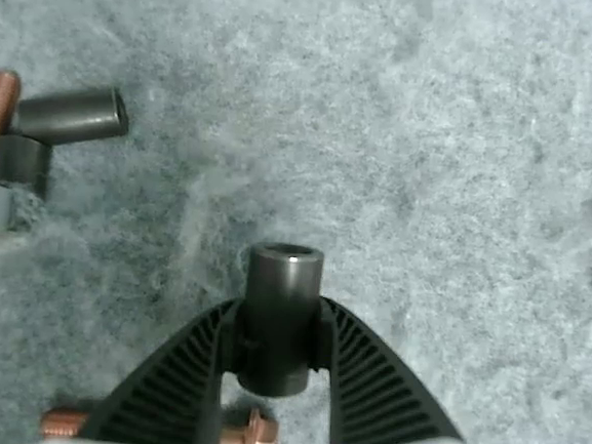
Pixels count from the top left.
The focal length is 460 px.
Work out how far pixel x=455, y=185 is from the camera's viewpoint. Use meters.
=> 0.184 m
Which is the closer of the two, pixel x=339, y=400 or pixel x=101, y=59?
=> pixel x=339, y=400
Which one is deeper in the image, pixel x=91, y=244 or pixel x=497, y=42?
=> pixel x=497, y=42
Measure the straight-line distance from pixel x=582, y=297 to pixel x=339, y=400. Use meters.
=> 0.133 m
